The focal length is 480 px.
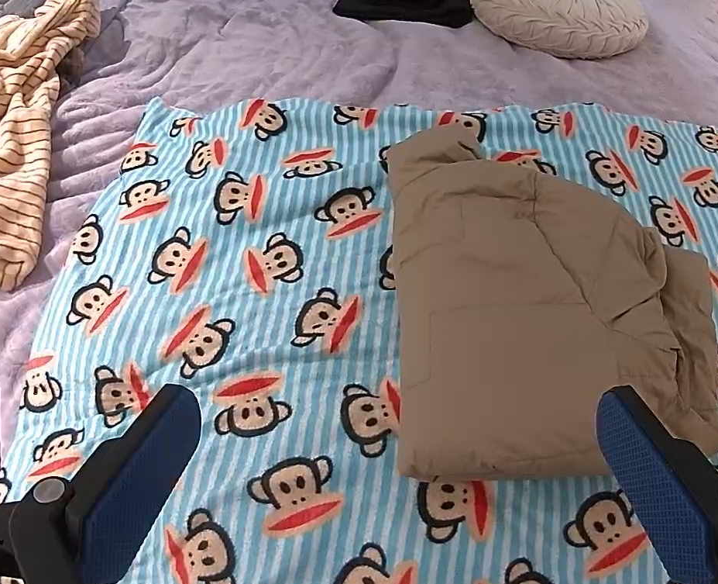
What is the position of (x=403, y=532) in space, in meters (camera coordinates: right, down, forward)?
(0.034, 0.205, 0.370)

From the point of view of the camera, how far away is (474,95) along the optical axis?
68.6 centimetres

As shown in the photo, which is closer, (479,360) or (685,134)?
(479,360)

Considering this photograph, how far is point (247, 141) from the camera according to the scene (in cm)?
62.6

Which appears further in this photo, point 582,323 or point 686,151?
point 686,151

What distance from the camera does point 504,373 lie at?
337mm

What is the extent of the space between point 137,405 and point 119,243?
0.209 meters

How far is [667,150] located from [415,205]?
16.95 inches

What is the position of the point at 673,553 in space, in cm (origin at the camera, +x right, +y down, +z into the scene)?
(5.6, 5.0, 6.4)

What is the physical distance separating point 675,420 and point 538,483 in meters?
0.132

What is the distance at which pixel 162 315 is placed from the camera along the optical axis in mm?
502

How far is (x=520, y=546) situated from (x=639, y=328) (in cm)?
20.7

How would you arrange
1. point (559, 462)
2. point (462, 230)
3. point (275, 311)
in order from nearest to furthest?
point (559, 462), point (462, 230), point (275, 311)

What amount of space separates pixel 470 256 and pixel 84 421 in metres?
0.428

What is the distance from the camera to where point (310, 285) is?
0.523 meters

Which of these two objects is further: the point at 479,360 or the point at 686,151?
the point at 686,151

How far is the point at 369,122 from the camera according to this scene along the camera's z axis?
0.635 m

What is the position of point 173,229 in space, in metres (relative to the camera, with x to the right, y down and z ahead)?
(-0.231, -0.073, 0.561)

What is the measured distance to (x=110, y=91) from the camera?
2.380 feet

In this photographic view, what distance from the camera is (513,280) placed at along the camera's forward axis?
1.235ft

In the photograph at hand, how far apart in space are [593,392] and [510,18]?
2.312ft

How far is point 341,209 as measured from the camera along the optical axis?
22.81 inches

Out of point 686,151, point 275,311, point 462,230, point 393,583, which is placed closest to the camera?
point 393,583
